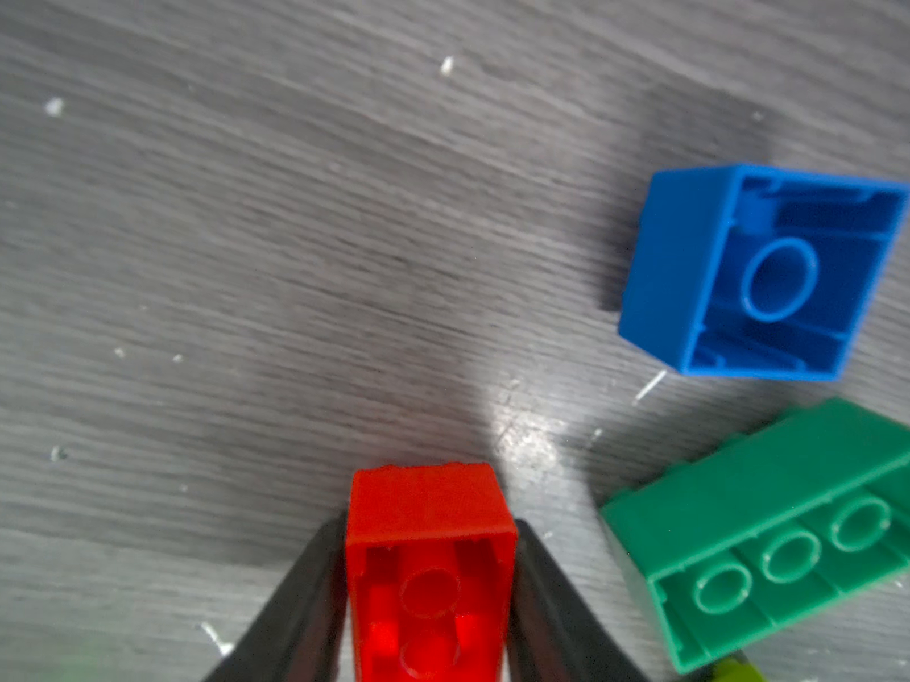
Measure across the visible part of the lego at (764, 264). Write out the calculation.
True size ≈ 3.2 cm
Edge pixels: (751, 377), (776, 168)
Size in the image = √((776 - 751)² + (377 - 168)²) = 210 px
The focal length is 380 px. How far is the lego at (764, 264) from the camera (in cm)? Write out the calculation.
Depth = focal length · true size / size in the image = 380 · 3.2 / 210 = 5.8 cm
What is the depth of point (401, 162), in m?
0.07
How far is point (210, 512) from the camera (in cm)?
8.9
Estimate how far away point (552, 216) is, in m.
0.08
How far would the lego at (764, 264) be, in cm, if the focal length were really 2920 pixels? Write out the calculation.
Depth = focal length · true size / size in the image = 2920 · 3.2 / 210 = 44.5 cm
